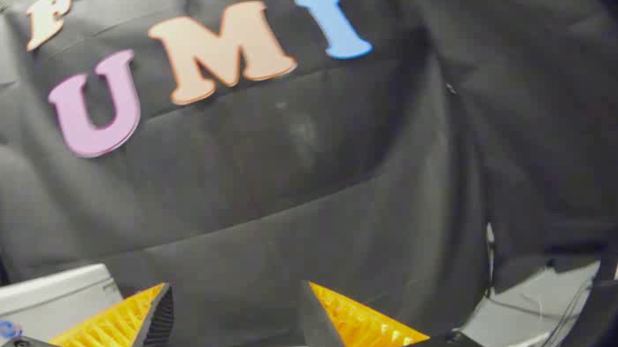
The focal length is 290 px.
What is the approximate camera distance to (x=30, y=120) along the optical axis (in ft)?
1.837

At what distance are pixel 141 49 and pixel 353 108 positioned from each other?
63.0 cm

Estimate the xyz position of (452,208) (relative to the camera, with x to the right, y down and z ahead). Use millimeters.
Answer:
(443, 114, 798)

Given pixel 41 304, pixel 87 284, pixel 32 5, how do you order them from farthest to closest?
pixel 32 5, pixel 87 284, pixel 41 304

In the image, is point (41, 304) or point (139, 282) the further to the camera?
point (139, 282)

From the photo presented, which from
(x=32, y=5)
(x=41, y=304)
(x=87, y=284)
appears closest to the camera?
(x=41, y=304)

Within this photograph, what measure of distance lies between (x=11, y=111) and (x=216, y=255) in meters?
0.852

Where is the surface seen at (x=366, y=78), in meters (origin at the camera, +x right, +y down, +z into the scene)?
(0.182, -0.313, 0.799)

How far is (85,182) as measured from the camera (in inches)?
23.88

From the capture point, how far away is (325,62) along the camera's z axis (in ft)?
2.519

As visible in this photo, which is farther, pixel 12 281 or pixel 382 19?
pixel 382 19

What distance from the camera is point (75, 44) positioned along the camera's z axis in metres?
0.592

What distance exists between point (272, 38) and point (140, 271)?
82.1 cm

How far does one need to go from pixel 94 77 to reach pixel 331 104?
2.248ft

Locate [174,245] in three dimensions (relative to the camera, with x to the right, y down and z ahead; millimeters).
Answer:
(-336, 215, 663)

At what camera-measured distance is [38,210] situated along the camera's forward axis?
54.0 cm

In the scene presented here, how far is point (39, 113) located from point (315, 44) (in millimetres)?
876

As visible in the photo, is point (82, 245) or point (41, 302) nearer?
point (41, 302)

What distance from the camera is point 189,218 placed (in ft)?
2.218

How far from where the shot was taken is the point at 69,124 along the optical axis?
1.963 feet

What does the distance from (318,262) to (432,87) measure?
0.702 m

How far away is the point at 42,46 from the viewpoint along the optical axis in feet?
1.838

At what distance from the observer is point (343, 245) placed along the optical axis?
2.485ft
